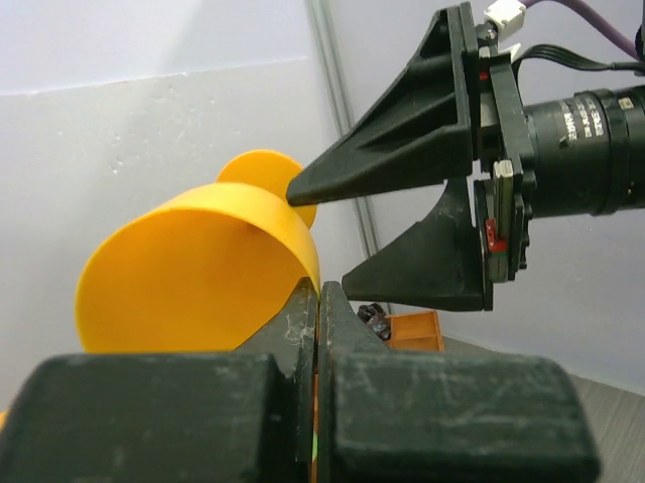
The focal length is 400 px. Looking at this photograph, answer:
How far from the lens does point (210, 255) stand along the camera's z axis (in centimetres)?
17.2

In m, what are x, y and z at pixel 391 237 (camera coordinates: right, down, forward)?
(0.150, -0.011, 0.862)

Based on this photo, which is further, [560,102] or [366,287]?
[366,287]

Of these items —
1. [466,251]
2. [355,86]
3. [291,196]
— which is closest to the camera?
[291,196]

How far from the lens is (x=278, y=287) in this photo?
0.574ft

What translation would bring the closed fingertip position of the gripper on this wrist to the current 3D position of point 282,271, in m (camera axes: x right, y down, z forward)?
(-0.015, -0.005, 0.025)

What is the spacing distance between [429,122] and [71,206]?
55.5 cm

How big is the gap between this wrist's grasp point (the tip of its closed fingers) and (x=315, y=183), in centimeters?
4.5

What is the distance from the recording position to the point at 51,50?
0.521 meters

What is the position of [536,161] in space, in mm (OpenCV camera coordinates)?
(94, -36, 172)

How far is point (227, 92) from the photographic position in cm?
67.5

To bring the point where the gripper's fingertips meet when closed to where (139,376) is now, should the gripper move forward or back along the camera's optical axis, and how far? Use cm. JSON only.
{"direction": "back", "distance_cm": 11.7}

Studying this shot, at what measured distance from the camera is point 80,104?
545 millimetres

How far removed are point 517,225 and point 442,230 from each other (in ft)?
0.236

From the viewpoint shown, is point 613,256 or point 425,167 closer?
point 425,167

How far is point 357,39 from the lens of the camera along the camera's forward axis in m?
0.736

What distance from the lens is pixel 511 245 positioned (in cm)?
17.5

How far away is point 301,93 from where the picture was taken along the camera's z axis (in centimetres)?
76.9

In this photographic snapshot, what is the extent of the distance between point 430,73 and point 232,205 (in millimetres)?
110

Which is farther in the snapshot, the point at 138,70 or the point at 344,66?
the point at 344,66

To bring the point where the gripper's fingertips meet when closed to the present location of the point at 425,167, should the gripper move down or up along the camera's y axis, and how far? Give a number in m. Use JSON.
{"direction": "up", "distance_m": 0.045}

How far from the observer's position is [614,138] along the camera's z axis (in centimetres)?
16.1

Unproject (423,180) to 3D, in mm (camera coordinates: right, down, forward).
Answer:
(39, -24, 153)

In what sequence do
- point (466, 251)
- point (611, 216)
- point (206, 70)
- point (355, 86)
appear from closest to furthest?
point (466, 251) → point (611, 216) → point (206, 70) → point (355, 86)

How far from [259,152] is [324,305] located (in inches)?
6.92

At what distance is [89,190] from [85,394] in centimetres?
62.2

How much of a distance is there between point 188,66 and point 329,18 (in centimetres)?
30.2
